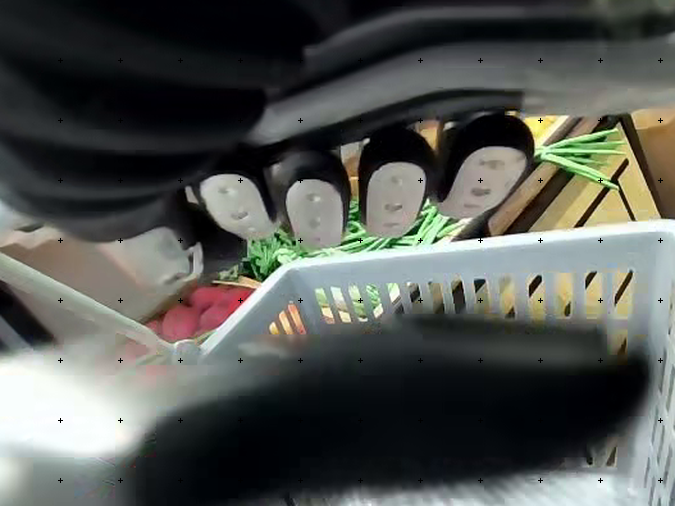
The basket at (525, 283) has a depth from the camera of 0.259 m.
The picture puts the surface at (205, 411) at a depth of 0.126 m.
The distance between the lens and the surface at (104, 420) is 0.111 m.
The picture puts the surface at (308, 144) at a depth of 0.074 m.
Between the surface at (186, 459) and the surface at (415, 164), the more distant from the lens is the surface at (186, 459).
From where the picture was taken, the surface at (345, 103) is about 0.065 m away.
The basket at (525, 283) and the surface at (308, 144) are 0.228 m apart.
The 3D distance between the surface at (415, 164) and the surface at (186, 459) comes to 0.108 m.
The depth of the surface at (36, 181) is 0.060 m.
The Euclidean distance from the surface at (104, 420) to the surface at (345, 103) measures 0.113 m.
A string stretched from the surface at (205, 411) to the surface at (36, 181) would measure 0.093 m.
